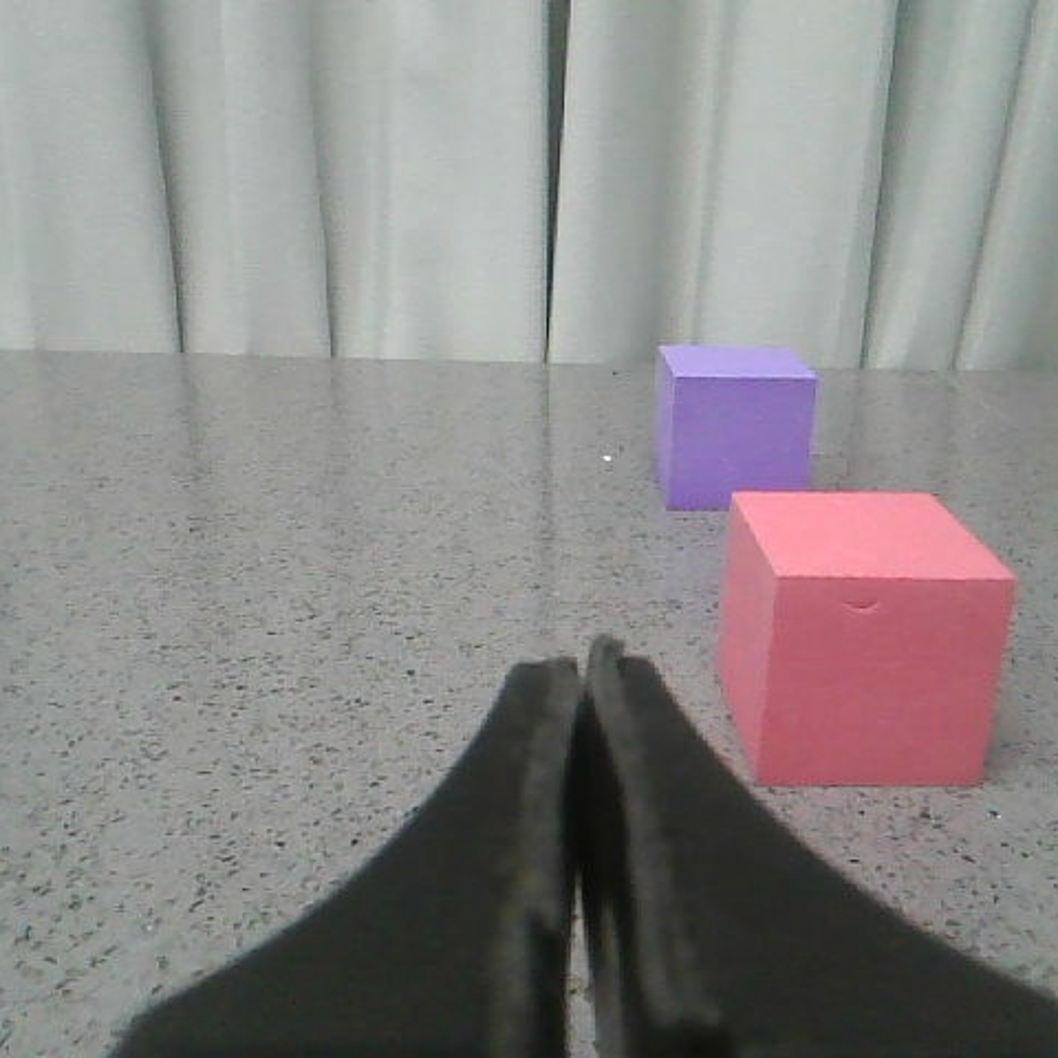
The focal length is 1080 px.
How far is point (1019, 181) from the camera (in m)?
0.689
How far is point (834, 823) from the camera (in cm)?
26.7
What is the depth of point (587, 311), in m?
0.713
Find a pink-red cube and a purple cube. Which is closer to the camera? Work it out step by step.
Pink-red cube: pixel (865, 607), depth ≈ 26.5 cm
Purple cube: pixel (732, 406), depth ≈ 45.4 cm
Depths: 26.5 < 45.4
Answer: pink-red cube
